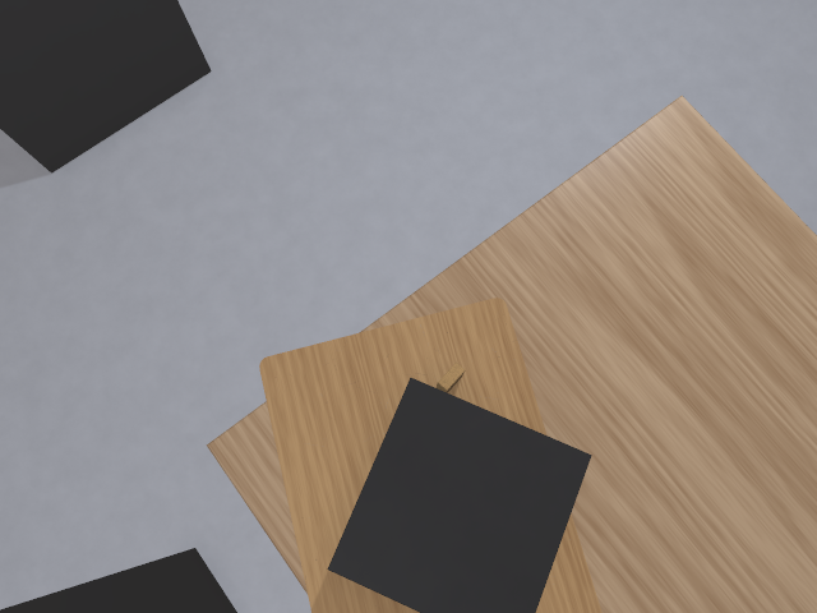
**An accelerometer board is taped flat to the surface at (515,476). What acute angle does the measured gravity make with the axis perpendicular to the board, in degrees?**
about 0 deg

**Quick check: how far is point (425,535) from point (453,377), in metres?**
about 0.168 meters

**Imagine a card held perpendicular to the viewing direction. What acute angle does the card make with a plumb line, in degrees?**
about 76 deg

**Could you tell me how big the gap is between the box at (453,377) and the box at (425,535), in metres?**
about 0.008 meters

